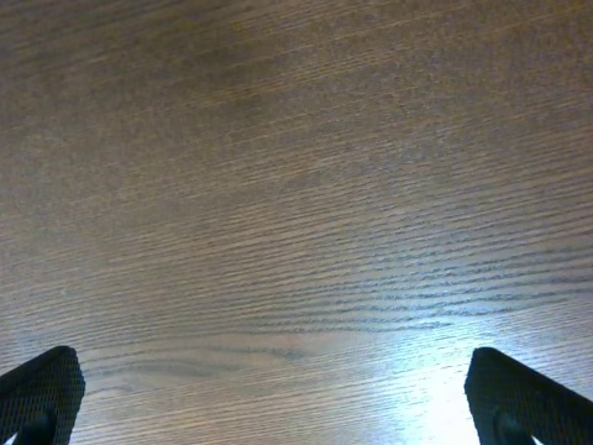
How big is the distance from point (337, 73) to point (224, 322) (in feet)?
0.45

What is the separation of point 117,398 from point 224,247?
0.351 ft

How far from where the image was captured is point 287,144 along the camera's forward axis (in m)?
0.19

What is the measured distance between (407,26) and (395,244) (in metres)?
0.10

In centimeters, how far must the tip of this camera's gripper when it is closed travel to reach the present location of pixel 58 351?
4.8

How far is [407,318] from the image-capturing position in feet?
0.69

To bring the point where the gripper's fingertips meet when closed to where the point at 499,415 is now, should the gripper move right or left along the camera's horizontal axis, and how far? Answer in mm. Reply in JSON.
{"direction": "right", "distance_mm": 48}

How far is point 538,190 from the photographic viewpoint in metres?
0.20

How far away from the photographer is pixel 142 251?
203 mm

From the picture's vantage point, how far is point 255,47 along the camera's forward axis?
18.6cm

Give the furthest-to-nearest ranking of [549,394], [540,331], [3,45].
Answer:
1. [540,331]
2. [3,45]
3. [549,394]

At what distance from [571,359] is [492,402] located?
16.4cm

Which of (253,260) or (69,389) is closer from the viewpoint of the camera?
(69,389)

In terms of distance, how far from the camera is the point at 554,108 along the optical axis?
191 millimetres

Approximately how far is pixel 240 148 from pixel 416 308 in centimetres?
12.0

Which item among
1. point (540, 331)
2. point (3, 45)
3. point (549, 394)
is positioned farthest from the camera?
point (540, 331)

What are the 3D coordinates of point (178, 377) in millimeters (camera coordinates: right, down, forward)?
(-65, 85, 215)

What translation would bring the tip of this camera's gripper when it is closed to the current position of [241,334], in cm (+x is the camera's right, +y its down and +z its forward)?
(-2.3, 2.5, 11.6)

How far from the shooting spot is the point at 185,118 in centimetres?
19.1

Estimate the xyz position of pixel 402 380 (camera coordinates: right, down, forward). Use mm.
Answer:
(55, 83, 215)

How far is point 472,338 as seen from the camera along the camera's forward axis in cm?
21.1

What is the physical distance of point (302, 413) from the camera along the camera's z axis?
0.22 meters

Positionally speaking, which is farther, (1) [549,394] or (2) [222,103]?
(2) [222,103]

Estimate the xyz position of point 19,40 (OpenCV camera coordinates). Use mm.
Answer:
(-135, -89, 185)

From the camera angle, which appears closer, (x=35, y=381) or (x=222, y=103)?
(x=35, y=381)

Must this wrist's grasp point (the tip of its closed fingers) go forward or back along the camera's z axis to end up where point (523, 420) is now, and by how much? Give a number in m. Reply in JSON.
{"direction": "back", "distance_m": 0.017}

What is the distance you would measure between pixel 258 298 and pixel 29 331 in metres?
0.13
